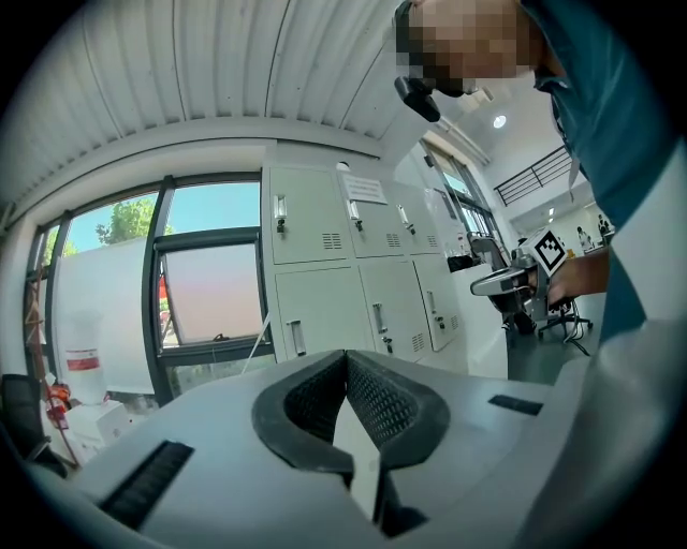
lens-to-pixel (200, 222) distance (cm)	110
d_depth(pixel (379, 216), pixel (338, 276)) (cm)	16
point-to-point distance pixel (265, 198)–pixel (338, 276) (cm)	40
